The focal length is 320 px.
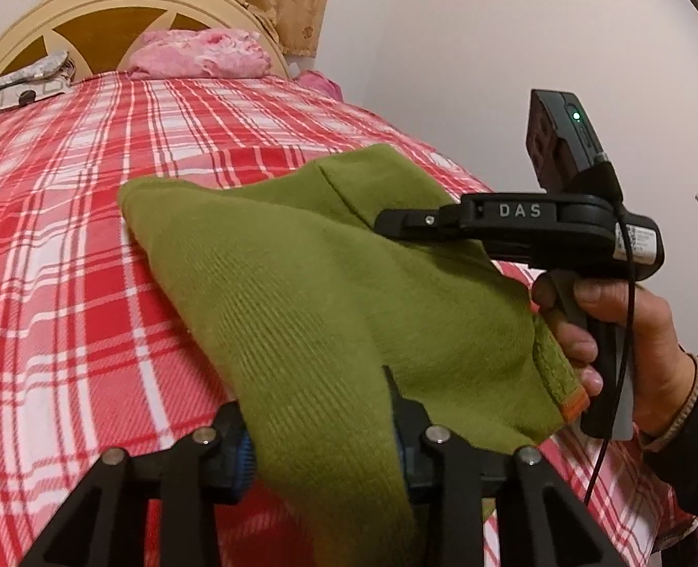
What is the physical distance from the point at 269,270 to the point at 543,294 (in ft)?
0.507

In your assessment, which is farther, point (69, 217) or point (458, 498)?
point (69, 217)

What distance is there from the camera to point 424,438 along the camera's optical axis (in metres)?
0.076

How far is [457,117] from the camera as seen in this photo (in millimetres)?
1429

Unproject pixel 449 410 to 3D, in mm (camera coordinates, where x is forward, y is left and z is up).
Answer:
(128, -46, -56)

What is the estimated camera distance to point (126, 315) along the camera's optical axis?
0.532 feet

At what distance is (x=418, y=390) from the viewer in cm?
12.7

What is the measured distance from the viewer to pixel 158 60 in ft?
2.539

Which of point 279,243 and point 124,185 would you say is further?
point 124,185

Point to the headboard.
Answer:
[88, 12]

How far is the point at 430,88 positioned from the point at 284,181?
5.645 feet

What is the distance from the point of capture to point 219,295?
0.346 feet

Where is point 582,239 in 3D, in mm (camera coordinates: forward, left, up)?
(116, -109, 21)

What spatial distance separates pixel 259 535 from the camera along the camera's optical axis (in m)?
0.096

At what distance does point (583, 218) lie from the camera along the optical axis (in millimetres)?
113

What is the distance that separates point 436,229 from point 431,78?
5.803 feet

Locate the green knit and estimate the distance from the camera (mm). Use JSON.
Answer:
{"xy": [304, 294], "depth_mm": 102}

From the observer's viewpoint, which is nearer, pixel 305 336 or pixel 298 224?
pixel 305 336

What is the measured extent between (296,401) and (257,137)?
0.473m
